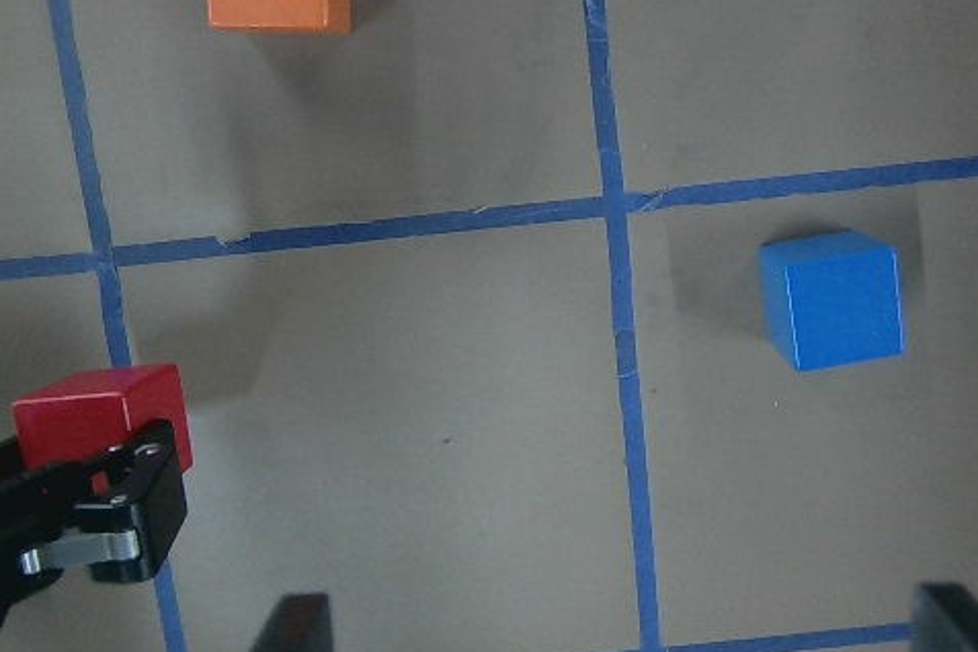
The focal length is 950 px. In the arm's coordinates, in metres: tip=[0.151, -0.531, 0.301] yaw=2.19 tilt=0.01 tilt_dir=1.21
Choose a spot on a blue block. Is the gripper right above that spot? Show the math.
Blue block: at (831, 286)
Spot straight below the gripper: (567, 309)
Error right in the picture ≈ 0.113 m
Error up in the picture ≈ 0.015 m
Picture right, in the arm's axes = (cos(yaw), sin(yaw)) = (cos(2.19), sin(2.19)) = (-0.580, 0.814)
Picture up, in the arm's axes = (-sin(yaw), cos(yaw)) = (-0.814, -0.580)
Move = error right · picture right + error up · picture up = 0.113 · (-0.580, 0.814) + 0.015 · (-0.814, -0.580) = (-0.078, 0.083) m
New position = tip + move = (0.151, -0.531) + (-0.078, 0.083) = (0.073, -0.448) m
Distance to move = √((-0.078)² + 0.083²) = 0.114 m
Lined up (within 0.02 m)? 0.114 ≥ 0.02, so no
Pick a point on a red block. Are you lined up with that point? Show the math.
Red block: at (93, 411)
Spot straight below the gripper: (567, 309)
Error right in the picture ≈ -0.183 m
Error up in the picture ≈ -0.017 m
Picture right, in the arm's axes = (cos(yaw), sin(yaw)) = (cos(2.19), sin(2.19)) = (-0.580, 0.814)
Picture up, in the arm's axes = (-sin(yaw), cos(yaw)) = (-0.814, -0.580)
Move = error right · picture right + error up · picture up = -0.183 · (-0.580, 0.814) + (-0.017) · (-0.814, -0.580) = (0.120, -0.139) m
New position = tip + move = (0.151, -0.531) + (0.120, -0.139) = (0.271, -0.670) m
Distance to move = √(0.120² + (-0.139)²) = 0.184 m
Lined up (within 0.02 m)? 0.184 ≥ 0.02, so no
